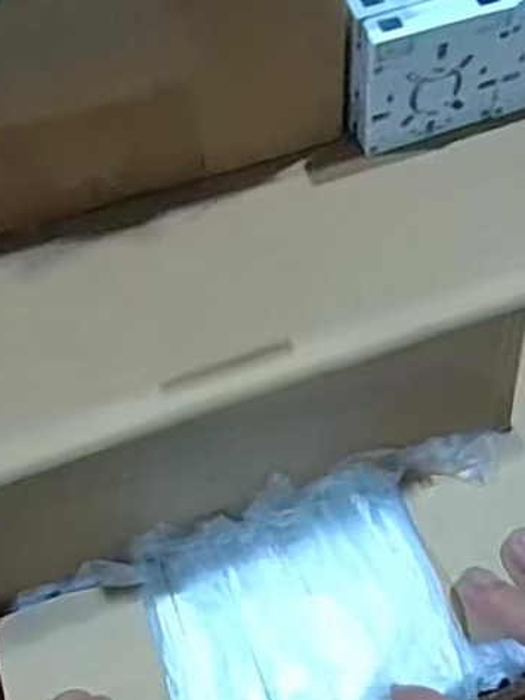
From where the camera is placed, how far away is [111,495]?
353 mm

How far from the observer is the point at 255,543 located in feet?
1.045

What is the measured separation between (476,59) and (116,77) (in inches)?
8.13

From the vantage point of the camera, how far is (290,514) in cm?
32.0

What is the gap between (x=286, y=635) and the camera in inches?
12.09

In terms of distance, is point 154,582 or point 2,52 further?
point 2,52

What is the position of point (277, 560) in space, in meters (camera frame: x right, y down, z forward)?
(0.006, 0.079, 0.316)

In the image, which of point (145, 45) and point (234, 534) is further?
point (145, 45)

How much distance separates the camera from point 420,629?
30.1 centimetres

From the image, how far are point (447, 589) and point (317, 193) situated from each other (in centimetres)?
28.2

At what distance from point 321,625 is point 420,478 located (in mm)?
68

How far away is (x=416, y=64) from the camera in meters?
0.490

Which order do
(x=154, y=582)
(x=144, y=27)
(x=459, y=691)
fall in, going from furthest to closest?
1. (x=144, y=27)
2. (x=154, y=582)
3. (x=459, y=691)

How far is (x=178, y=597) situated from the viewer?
31.3 cm

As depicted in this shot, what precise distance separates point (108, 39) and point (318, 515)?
26.3cm

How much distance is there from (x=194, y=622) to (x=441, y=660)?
90 mm

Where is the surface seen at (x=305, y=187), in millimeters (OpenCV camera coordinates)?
(27, -97, 525)

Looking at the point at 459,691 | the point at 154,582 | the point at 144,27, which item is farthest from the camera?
the point at 144,27

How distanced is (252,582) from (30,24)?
289 millimetres

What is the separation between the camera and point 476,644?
295 millimetres

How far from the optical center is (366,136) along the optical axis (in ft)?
1.731

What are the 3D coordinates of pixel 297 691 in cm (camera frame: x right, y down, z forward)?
(1.3, 12.2, 29.9)

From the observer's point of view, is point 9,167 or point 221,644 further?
point 9,167
